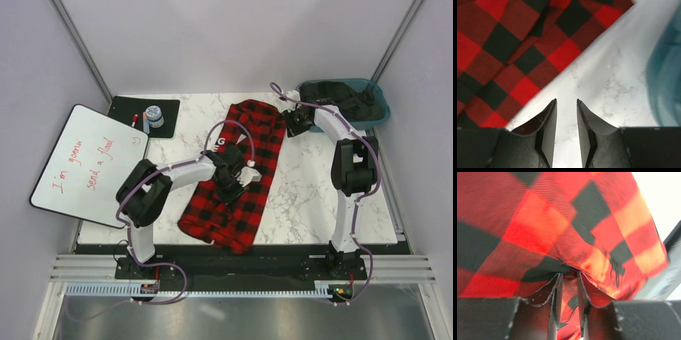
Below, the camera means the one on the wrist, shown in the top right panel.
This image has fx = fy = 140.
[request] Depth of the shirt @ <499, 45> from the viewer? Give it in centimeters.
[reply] approximately 17.7 centimeters
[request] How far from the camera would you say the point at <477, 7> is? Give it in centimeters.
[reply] approximately 16.3 centimeters
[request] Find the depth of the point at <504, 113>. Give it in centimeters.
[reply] approximately 21.3 centimeters
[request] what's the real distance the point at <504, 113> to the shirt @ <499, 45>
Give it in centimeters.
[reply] approximately 10.4 centimeters
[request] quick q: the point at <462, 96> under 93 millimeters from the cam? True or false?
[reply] false
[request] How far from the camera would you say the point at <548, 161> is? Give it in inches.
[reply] approximately 3.3 inches
